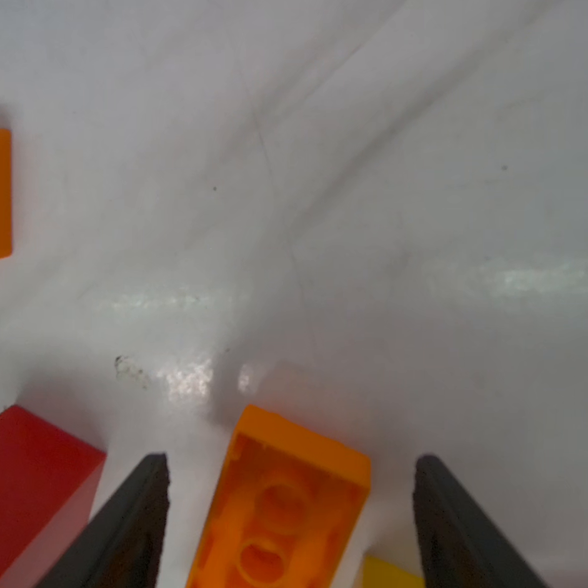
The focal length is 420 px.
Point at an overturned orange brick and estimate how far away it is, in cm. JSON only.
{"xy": [282, 538], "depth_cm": 9.5}
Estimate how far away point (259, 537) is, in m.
0.096
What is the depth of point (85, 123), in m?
0.102
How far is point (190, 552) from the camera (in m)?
0.119
